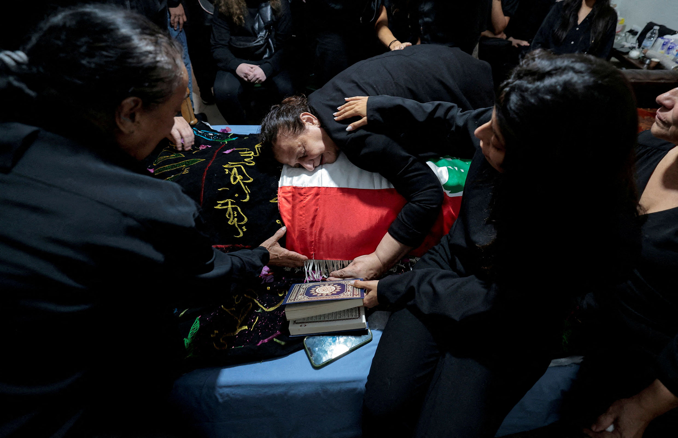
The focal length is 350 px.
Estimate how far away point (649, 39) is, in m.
3.02
